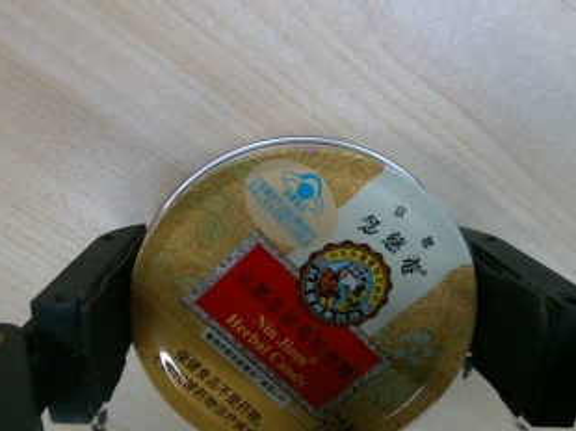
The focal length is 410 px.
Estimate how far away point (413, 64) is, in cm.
8.9
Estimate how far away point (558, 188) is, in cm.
9.5
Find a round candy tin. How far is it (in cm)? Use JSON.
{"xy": [303, 290], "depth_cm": 6.8}
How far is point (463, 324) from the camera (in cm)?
6.9
